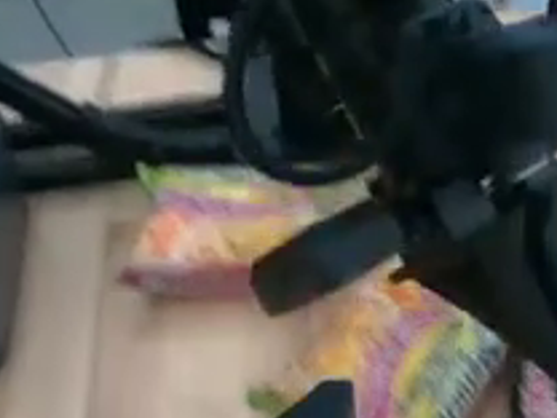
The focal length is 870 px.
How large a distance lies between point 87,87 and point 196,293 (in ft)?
0.940

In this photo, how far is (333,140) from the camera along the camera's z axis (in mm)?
675

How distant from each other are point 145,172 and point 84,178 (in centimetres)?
6.2

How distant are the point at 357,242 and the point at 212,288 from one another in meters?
0.301

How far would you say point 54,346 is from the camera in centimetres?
57.6

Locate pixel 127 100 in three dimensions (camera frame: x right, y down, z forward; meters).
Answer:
(-0.123, -0.090, 0.767)

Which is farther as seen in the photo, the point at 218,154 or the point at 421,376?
the point at 218,154

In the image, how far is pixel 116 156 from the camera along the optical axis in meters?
0.676

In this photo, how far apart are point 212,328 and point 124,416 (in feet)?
0.262

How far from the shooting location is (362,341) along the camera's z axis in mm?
496

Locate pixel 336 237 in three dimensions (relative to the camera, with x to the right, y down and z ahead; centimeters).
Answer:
(2.0, 0.9, 28.6)

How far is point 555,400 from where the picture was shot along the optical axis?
0.456 meters

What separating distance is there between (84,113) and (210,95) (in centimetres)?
12.1

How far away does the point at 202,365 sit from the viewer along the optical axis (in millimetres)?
548

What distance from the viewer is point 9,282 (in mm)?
595

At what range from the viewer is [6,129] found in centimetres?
70.2

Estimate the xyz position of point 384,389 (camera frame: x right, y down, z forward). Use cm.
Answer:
(5.9, 10.0, 47.2)

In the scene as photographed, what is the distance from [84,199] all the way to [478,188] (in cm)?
43.2

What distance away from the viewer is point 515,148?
0.972ft
